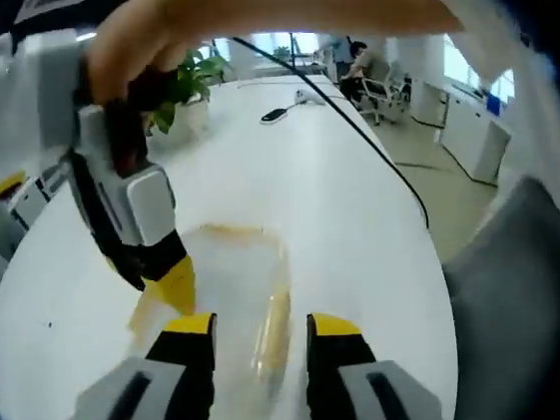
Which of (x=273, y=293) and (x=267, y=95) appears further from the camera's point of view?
(x=267, y=95)

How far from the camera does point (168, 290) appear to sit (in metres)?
0.096

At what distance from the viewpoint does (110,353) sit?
0.149m

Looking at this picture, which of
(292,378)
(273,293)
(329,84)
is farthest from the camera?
(329,84)

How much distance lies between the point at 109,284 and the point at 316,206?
346 mm

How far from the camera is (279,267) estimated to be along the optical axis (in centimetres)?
24.3

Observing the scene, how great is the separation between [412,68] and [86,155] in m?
3.415

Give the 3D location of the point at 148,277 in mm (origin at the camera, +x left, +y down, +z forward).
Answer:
(67, 35, 89)

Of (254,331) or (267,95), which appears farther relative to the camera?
(267,95)

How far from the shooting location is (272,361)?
0.163 m

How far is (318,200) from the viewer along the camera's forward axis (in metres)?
0.324

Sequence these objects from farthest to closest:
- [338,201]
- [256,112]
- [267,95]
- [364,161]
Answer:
[267,95] → [256,112] → [364,161] → [338,201]

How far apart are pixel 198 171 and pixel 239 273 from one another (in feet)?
0.917

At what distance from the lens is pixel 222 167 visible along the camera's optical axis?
426 mm

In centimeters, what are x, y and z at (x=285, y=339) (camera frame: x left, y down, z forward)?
(-0.8, 12.7, 17.9)

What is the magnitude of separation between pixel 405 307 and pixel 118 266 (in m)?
0.277

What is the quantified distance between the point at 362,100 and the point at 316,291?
300.7cm

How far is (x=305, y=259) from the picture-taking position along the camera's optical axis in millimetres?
248

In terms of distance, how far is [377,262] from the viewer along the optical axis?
232 mm

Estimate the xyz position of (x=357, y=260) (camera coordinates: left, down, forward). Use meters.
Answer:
(-0.095, 0.061, 0.238)

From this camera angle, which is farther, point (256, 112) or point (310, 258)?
point (256, 112)

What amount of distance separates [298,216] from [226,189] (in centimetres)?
14.7

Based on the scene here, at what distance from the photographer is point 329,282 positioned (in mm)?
222
